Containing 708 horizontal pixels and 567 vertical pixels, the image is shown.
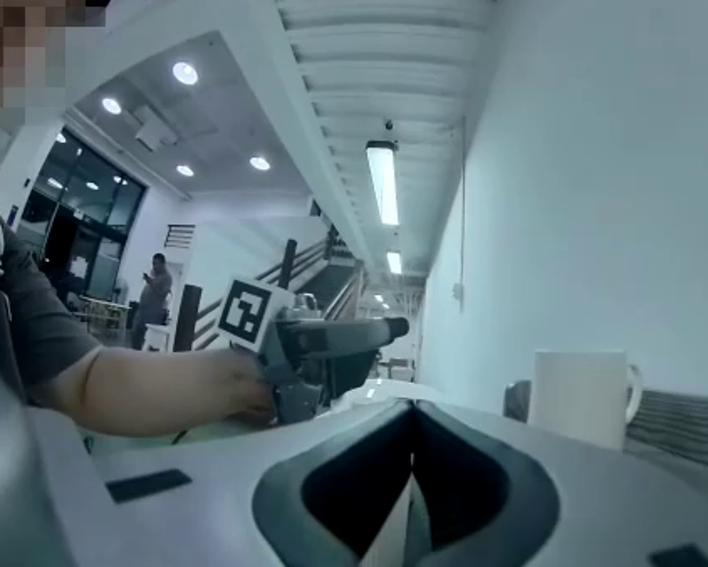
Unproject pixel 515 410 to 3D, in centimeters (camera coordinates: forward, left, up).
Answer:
(22.5, -17.1, -14.3)

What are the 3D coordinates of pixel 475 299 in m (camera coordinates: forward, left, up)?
(0.940, -0.486, -0.068)

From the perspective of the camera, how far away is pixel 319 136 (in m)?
1.871

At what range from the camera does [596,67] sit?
197 millimetres

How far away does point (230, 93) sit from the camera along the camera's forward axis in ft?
14.026

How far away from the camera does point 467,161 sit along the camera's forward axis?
128.7cm

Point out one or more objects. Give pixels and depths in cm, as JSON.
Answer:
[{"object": "cup", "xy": [579, 396], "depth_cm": 13.3}]

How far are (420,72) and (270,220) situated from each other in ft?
11.394

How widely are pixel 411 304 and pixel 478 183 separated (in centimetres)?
498.9

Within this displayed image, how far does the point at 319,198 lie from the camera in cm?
257.4

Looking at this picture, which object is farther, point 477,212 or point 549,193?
point 477,212

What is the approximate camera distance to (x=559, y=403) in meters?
0.143

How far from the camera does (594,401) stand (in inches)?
4.85

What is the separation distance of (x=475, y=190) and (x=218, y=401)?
1.216m

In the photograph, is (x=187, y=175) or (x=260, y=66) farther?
(x=187, y=175)

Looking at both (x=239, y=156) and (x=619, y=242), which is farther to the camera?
(x=239, y=156)

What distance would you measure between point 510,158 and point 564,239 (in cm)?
41.2

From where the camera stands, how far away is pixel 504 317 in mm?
605
